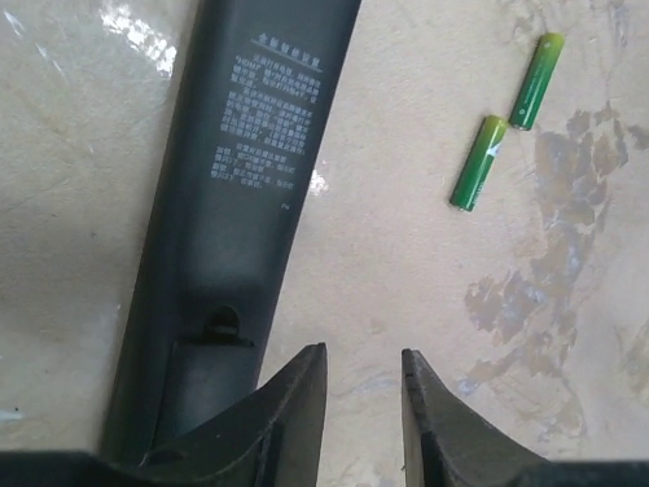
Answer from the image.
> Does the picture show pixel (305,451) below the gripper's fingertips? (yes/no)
yes
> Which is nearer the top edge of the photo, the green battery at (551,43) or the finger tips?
the green battery at (551,43)
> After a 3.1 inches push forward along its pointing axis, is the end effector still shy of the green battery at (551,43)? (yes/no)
yes
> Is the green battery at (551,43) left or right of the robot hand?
right
